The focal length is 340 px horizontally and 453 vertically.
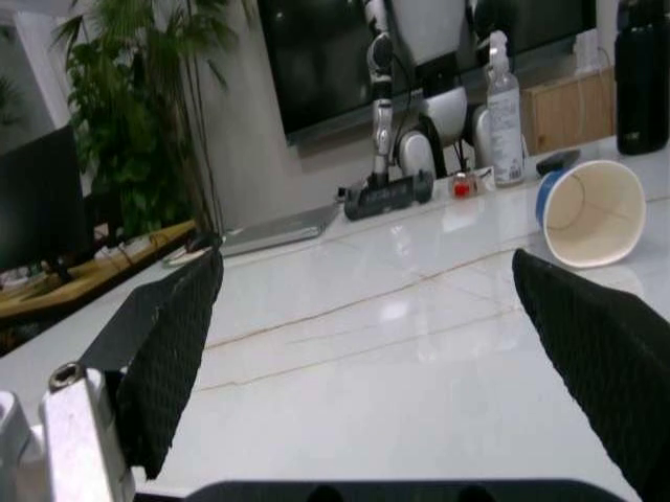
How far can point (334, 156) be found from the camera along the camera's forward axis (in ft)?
8.99

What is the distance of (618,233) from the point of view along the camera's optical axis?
0.37 metres

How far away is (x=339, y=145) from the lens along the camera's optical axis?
2.70m

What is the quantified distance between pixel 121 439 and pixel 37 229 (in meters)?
1.73

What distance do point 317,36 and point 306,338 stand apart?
2317 millimetres

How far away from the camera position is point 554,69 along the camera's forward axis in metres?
2.15

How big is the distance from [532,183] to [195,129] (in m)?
2.82

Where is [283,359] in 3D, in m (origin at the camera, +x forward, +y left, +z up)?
(0.391, 0.053, -0.092)

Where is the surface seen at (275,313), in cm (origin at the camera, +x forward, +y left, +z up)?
(50.0, 7.8, -6.7)

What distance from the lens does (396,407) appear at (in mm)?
278

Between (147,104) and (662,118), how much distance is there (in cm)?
290.5

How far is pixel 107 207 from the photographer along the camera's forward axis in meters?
1.97

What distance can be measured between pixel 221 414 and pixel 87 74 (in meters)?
2.80

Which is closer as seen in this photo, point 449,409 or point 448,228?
point 449,409

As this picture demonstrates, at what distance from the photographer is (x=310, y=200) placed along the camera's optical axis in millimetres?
2875

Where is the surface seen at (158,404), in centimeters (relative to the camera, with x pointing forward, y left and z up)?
(8.1, 4.1, -2.7)

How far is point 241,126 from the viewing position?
286.5 cm

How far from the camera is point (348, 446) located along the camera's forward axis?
260mm

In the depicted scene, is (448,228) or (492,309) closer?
(492,309)

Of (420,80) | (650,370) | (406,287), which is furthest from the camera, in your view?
(420,80)

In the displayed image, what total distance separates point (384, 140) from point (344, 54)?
5.028 feet

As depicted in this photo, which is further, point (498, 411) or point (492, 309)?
point (492, 309)

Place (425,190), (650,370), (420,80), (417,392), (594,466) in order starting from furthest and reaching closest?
(420,80) > (425,190) > (417,392) > (594,466) > (650,370)
